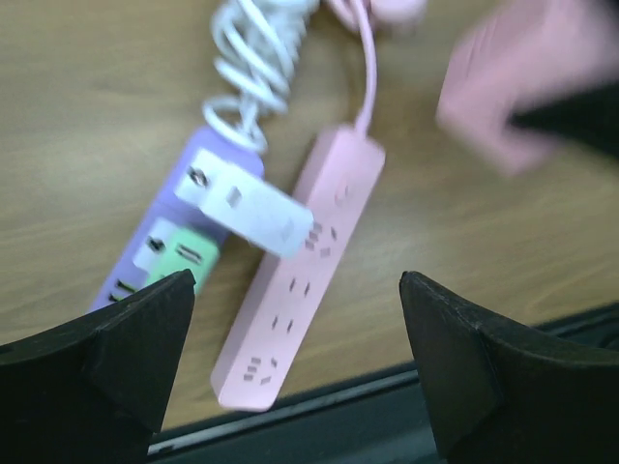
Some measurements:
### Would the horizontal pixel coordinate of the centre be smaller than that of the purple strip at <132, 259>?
no

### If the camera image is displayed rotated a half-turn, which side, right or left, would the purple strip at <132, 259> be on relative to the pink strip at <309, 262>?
right

